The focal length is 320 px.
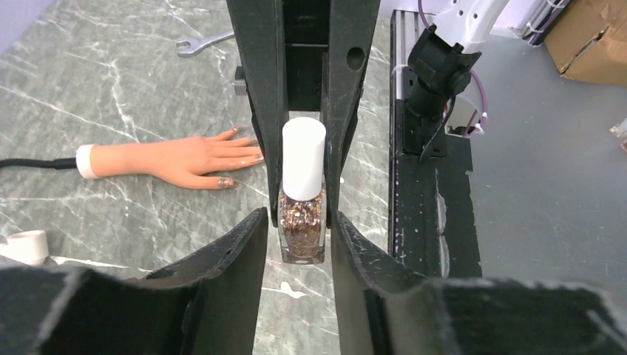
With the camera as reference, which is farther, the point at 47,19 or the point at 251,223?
the point at 47,19

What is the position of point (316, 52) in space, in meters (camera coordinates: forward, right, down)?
(0.144, 0.002, -0.057)

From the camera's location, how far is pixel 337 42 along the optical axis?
0.439 ft

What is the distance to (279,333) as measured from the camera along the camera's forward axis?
0.375 meters

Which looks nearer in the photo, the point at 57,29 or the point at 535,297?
the point at 535,297

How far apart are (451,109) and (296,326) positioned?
1.243 ft

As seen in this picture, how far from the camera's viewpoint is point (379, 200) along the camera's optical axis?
47.1 cm

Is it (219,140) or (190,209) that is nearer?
(190,209)

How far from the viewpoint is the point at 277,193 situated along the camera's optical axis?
6.00 inches

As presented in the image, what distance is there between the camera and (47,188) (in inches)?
17.64

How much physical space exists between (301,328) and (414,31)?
2.032 feet

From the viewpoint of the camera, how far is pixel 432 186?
0.483 meters

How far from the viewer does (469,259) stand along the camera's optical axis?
0.428 metres

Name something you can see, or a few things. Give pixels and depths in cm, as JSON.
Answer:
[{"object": "white cap", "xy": [303, 159], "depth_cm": 11.6}]

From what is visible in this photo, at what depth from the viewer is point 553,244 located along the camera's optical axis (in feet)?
1.477

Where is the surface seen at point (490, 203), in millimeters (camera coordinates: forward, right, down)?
(475, 266, 36)

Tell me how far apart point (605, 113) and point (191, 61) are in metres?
0.776

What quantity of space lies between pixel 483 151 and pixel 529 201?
0.102 meters
